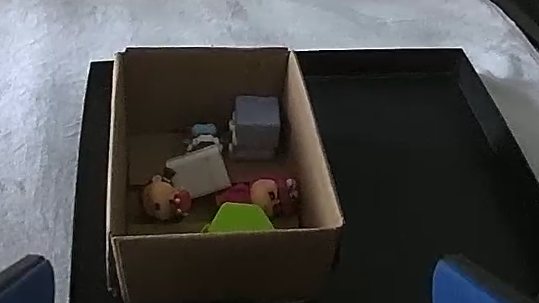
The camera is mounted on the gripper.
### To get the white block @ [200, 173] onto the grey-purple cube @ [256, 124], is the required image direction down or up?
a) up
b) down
a

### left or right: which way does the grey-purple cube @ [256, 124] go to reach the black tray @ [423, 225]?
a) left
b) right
b

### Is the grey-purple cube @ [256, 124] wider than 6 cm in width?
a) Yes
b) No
b

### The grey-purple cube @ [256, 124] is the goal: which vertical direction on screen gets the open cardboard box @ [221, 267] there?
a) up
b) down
a

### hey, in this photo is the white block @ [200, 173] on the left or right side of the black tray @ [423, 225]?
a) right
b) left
b

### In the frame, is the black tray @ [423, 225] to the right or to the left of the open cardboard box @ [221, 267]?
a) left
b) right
b

